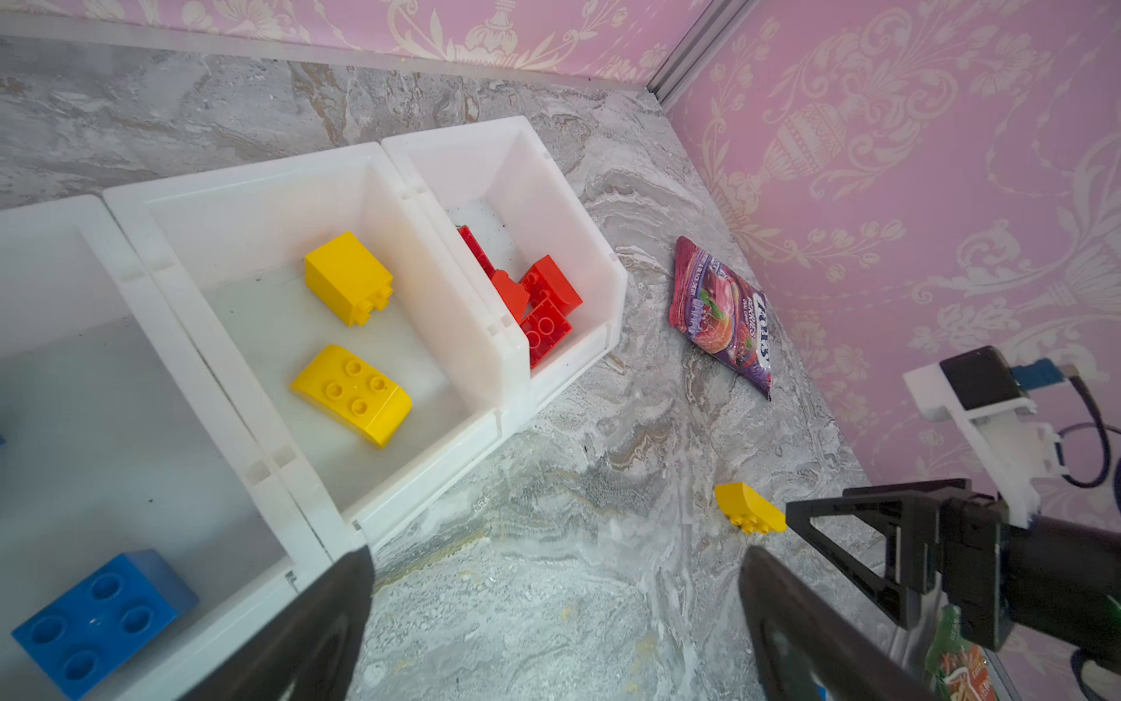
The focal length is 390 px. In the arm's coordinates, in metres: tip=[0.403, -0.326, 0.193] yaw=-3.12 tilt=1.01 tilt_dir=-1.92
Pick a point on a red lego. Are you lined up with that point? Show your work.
Red lego: at (546, 283)
Where the gripper would land if lowered vertically: (402, 556)
Gap right in the image ≈ 0.076 m
Gap up in the image ≈ 0.182 m
Image right, in the arm's axes = (cos(yaw), sin(yaw)) = (cos(-3.12), sin(-3.12)) = (-1.000, -0.022)
Image up, in the arm's axes = (-sin(yaw), cos(yaw)) = (0.022, -1.000)
Move = gap right × image right + gap up × image up = 0.076 × (-1.000, -0.022) + 0.182 × (0.022, -1.000) = (-0.072, -0.184) m
Goal = tip + move = (0.403, -0.326) + (-0.072, -0.184) = (0.331, -0.510) m
Length of the move = √((-0.072)² + (-0.184)²) = 0.198 m
Lined up (within 0.02 m)? 0.198 ≥ 0.02, so no
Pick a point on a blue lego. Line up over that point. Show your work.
Blue lego: at (99, 629)
Where the gripper would land if lowered vertically: (402, 556)
Gap right in the image ≈ -0.110 m
Gap up in the image ≈ -0.021 m
Image right, in the arm's axes = (cos(yaw), sin(yaw)) = (cos(-3.12), sin(-3.12)) = (-1.000, -0.022)
Image up, in the arm's axes = (-sin(yaw), cos(yaw)) = (0.022, -1.000)
Move = gap right × image right + gap up × image up = -0.110 × (-1.000, -0.022) + (-0.021) × (0.022, -1.000) = (0.110, 0.023) m
Goal = tip + move = (0.403, -0.326) + (0.110, 0.023) = (0.513, -0.303) m
Length of the move = √(0.110² + 0.023²) = 0.112 m
Lined up already (within 0.02 m)? 0.112 ≥ 0.02, so no
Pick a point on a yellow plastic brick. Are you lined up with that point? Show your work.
Yellow plastic brick: at (745, 507)
Where the gripper would land if lowered vertically: (402, 556)
Gap right in the image ≈ 0.283 m
Gap up in the image ≈ 0.032 m
Image right, in the arm's axes = (cos(yaw), sin(yaw)) = (cos(-3.12), sin(-3.12)) = (-1.000, -0.022)
Image up, in the arm's axes = (-sin(yaw), cos(yaw)) = (0.022, -1.000)
Move = gap right × image right + gap up × image up = 0.283 × (-1.000, -0.022) + 0.032 × (0.022, -1.000) = (-0.282, -0.038) m
Goal = tip + move = (0.403, -0.326) + (-0.282, -0.038) = (0.121, -0.364) m
Length of the move = √((-0.282)² + (-0.038)²) = 0.285 m
Lined up (within 0.02 m)? 0.285 ≥ 0.02, so no
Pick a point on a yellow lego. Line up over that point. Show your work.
Yellow lego: at (336, 383)
Where the gripper would land if lowered vertically: (402, 556)
Gap right in the image ≈ -0.054 m
Gap up in the image ≈ 0.083 m
Image right, in the arm's axes = (cos(yaw), sin(yaw)) = (cos(-3.12), sin(-3.12)) = (-1.000, -0.022)
Image up, in the arm's axes = (-sin(yaw), cos(yaw)) = (0.022, -1.000)
Move = gap right × image right + gap up × image up = -0.054 × (-1.000, -0.022) + 0.083 × (0.022, -1.000) = (0.056, -0.082) m
Goal = tip + move = (0.403, -0.326) + (0.056, -0.082) = (0.459, -0.408) m
Length of the move = √(0.056² + (-0.082)²) = 0.099 m
Lined up already (within 0.02 m)? 0.099 ≥ 0.02, so no
